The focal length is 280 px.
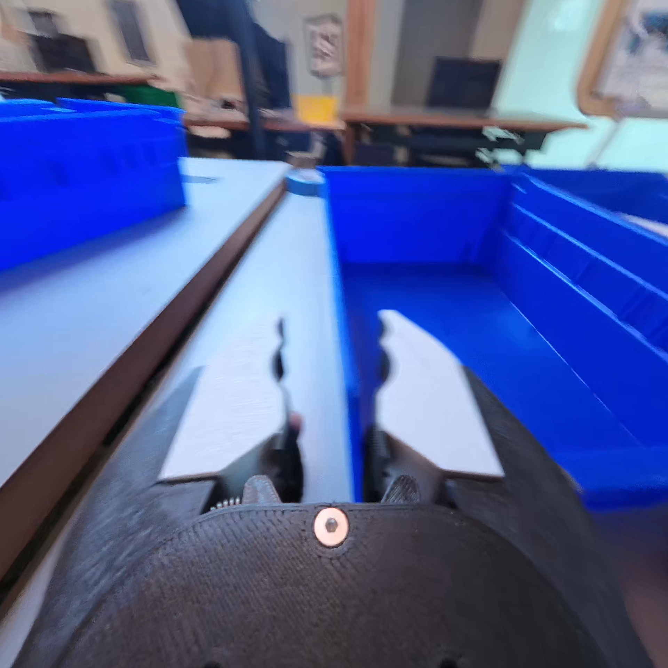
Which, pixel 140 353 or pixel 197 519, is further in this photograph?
pixel 140 353

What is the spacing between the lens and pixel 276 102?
1867 millimetres

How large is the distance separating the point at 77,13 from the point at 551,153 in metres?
6.149

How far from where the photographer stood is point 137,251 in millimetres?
280

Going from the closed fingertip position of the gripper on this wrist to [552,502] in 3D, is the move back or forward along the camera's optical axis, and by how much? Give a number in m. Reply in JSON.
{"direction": "back", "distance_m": 0.087}

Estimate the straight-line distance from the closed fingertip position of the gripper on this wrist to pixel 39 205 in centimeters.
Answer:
30.1

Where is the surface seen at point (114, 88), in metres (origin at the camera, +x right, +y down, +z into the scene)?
(-1.216, -1.361, 1.554)

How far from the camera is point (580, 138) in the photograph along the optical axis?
371.1 cm

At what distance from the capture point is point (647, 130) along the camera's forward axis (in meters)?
3.597

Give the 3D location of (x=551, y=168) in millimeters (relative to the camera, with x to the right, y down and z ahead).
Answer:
(251, -191, 324)

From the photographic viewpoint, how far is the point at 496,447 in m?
0.066

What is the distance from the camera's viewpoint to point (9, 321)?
199 millimetres

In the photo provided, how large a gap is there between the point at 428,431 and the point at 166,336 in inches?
8.57

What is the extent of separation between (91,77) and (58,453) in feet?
7.124

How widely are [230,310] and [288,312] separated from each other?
5.7 cm

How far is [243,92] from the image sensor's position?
44.98 inches

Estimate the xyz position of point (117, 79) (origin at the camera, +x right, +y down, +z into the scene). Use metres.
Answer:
(-1.193, -1.402, 1.544)

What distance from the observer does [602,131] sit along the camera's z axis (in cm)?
364.9

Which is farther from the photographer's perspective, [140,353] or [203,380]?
[140,353]

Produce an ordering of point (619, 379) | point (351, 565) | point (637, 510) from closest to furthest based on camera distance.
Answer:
point (351, 565) → point (637, 510) → point (619, 379)

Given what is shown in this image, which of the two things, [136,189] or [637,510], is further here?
[136,189]

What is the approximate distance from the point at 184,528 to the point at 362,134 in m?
1.865

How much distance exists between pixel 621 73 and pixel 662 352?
419 millimetres

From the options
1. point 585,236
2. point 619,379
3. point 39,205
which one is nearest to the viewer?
point 619,379

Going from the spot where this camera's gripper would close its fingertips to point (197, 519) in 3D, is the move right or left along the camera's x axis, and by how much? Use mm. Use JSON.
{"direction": "left", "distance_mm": 24}

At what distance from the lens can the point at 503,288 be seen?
12.20 inches

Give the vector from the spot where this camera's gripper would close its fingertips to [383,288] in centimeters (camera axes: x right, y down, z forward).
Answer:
(5.6, -4.1, 16.8)
